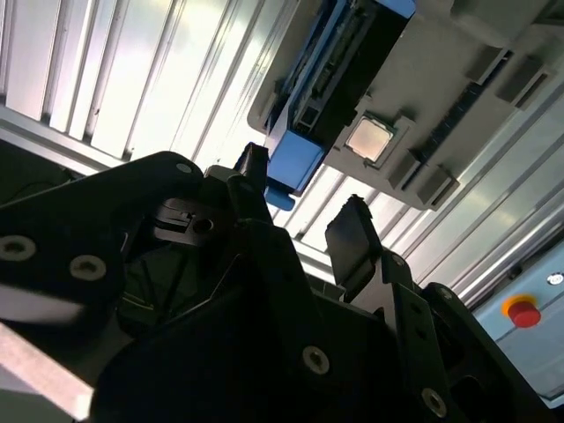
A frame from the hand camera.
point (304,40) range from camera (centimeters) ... 28.0
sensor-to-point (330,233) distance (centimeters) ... 15.1
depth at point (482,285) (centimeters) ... 42.4
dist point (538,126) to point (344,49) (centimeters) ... 27.2
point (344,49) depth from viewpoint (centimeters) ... 15.3
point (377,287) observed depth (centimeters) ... 10.6
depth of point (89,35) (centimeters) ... 29.4
